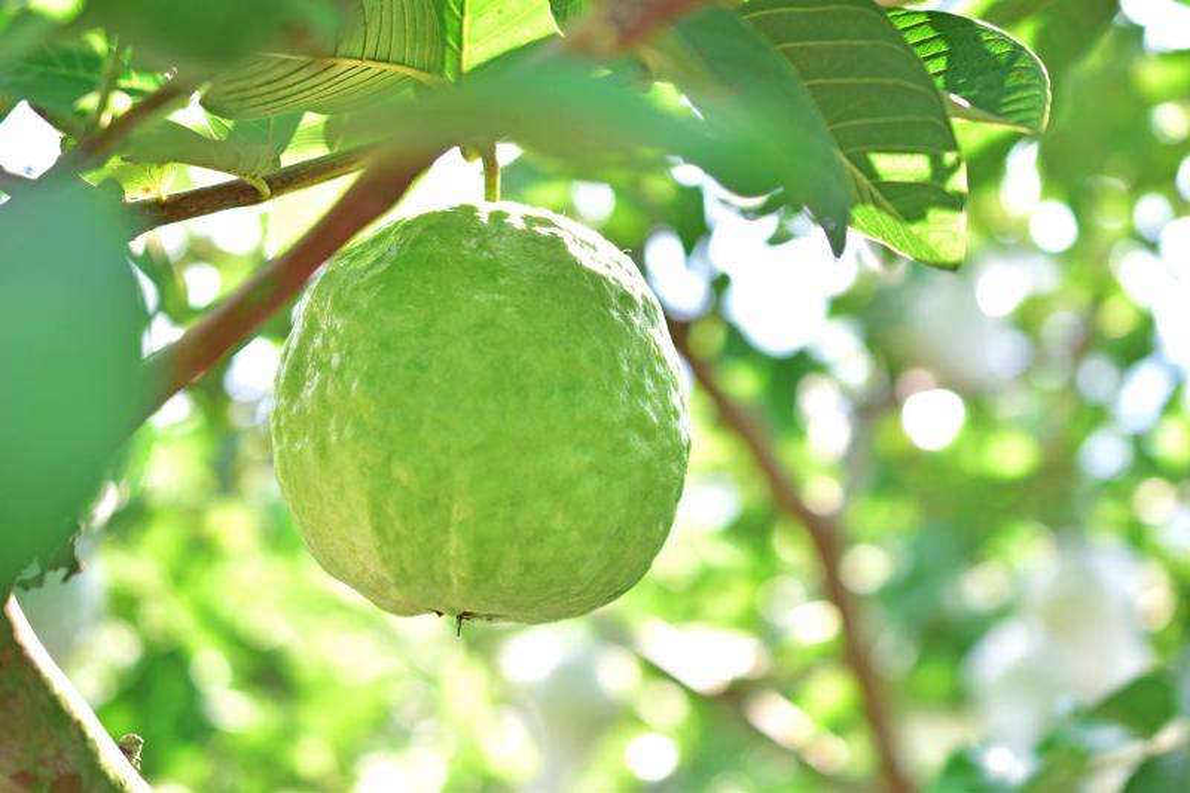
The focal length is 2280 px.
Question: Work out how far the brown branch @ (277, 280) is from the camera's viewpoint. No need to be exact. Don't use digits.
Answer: fifty centimetres

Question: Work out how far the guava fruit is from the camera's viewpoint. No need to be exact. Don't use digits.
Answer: forty-seven centimetres

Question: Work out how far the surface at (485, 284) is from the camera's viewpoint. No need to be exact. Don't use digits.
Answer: forty-nine centimetres

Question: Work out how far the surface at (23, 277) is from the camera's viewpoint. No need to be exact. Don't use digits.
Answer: thirty-three centimetres

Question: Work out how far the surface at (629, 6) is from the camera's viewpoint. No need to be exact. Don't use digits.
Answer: thirty-nine centimetres

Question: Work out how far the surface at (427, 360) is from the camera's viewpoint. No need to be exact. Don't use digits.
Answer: forty-eight centimetres

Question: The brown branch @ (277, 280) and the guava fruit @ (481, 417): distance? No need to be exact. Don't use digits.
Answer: six centimetres

